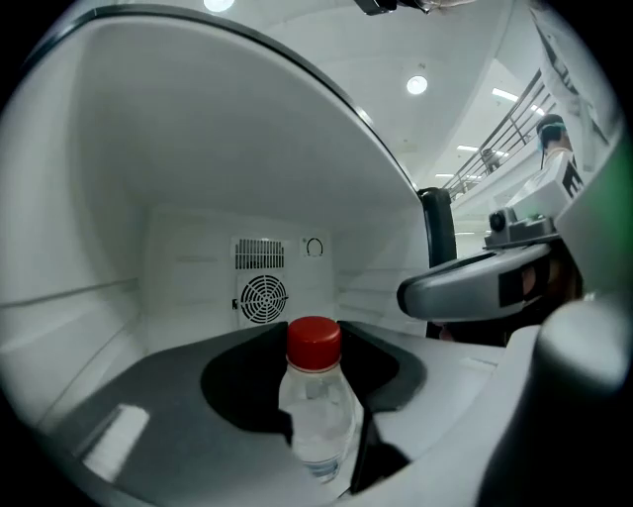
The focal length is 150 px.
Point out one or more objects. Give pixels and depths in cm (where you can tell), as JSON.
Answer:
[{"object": "red cap", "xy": [315, 343]}, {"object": "round fan grille", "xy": [263, 297], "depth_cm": 22.7}, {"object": "open fridge", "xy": [197, 199], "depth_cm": 15.3}, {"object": "clear plastic bottle", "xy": [319, 411]}]

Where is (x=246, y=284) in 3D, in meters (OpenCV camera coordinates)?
(-0.101, 0.053, 0.217)

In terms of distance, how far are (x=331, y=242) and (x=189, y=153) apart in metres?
0.307

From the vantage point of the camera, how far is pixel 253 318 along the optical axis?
21.6 cm

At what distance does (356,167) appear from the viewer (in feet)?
0.416

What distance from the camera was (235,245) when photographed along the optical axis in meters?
0.217

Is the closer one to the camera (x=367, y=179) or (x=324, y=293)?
(x=367, y=179)

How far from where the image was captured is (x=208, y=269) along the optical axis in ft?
0.613

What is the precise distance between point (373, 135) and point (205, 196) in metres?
0.185

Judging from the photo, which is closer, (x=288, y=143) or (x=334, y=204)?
(x=288, y=143)

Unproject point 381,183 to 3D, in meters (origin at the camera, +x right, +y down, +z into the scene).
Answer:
(0.079, -0.076, 0.153)

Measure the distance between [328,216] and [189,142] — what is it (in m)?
0.216

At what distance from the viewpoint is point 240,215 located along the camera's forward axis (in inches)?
8.66

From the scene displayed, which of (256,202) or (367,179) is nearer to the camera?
(367,179)

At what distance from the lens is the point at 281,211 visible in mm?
223

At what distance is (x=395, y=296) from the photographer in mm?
240

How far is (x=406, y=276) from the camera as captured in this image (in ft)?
0.750

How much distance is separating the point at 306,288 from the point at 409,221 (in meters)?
0.231
